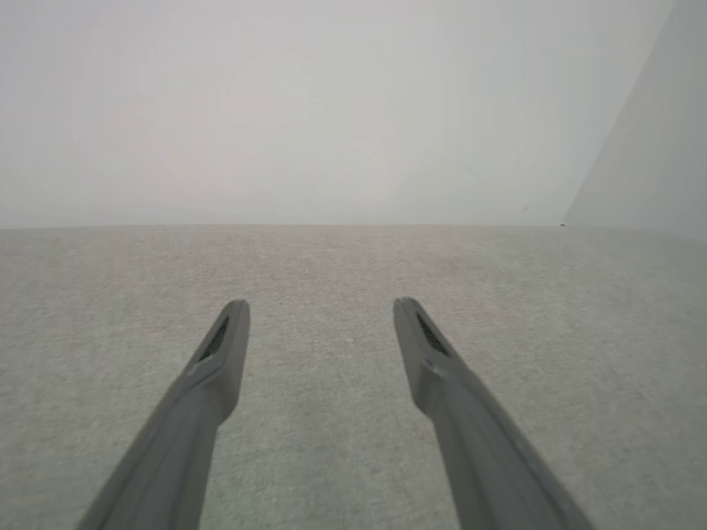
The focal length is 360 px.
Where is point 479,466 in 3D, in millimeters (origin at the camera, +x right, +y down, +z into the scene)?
(21, 34, 64)

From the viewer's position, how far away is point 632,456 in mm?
189

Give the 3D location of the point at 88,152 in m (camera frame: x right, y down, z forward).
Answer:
(-0.312, -0.133, 0.395)

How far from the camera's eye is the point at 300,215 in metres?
0.535

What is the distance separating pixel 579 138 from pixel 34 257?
766 millimetres

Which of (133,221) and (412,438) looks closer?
(412,438)

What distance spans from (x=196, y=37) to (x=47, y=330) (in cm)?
33.2

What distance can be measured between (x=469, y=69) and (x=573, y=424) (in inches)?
18.17

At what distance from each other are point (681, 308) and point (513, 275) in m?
0.145

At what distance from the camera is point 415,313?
98 mm

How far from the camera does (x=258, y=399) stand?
0.586ft

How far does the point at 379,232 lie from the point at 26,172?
0.414 metres

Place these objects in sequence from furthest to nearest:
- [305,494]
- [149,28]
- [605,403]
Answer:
[149,28]
[605,403]
[305,494]

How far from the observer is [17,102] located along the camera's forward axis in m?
0.344

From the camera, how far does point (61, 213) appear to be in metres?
0.419

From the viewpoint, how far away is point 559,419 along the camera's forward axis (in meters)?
0.200

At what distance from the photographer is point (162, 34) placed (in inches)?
13.92

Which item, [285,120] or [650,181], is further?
[650,181]

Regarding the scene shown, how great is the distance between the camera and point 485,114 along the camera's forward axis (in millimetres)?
547

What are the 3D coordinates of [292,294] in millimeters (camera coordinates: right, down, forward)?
(-43, 19, 252)

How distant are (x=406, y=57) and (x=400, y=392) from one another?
0.424 meters

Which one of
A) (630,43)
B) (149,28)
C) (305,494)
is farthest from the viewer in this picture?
(630,43)

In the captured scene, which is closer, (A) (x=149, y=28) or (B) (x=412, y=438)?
(B) (x=412, y=438)
